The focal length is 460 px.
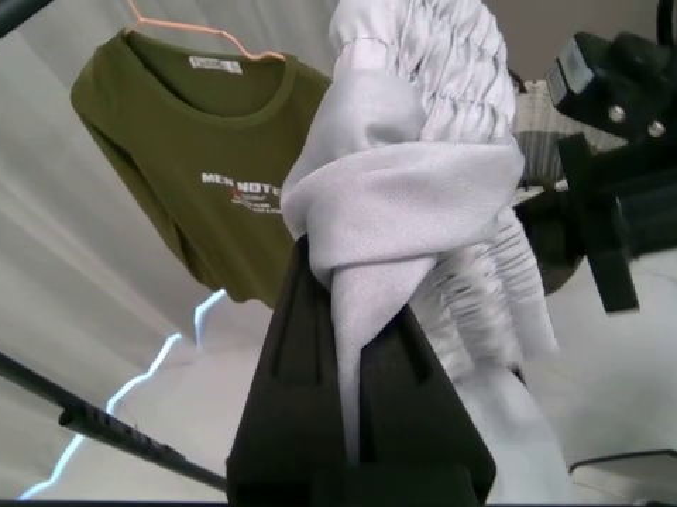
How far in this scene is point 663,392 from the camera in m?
1.08

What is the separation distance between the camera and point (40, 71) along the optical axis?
91.4 cm

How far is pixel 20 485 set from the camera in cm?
124.3

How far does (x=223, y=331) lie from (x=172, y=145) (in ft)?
3.21

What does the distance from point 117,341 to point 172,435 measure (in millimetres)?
331

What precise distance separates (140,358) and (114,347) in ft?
0.37

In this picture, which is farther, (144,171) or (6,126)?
(6,126)

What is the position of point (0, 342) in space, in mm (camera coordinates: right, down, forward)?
(-850, 227, 1058)

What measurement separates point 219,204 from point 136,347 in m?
0.91

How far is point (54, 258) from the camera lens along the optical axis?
109.2 cm

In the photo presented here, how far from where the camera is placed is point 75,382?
1.27 metres

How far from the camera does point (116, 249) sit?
120.4 cm

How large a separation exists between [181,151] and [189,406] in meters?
0.98

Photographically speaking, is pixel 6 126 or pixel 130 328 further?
pixel 130 328

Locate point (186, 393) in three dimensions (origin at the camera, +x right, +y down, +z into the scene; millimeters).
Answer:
(-477, 443, 1390)

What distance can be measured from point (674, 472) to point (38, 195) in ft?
4.43

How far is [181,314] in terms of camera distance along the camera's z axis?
1.46m

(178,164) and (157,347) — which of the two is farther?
(157,347)

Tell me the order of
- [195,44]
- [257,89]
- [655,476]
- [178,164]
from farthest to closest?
[195,44] > [655,476] > [178,164] > [257,89]

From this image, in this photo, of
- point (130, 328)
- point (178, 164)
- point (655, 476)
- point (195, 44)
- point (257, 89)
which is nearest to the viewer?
point (257, 89)

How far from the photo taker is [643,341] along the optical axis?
115.5 centimetres

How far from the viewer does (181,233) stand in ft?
2.69

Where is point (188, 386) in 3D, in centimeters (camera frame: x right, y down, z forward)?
(-47.6, 42.5, 140.3)
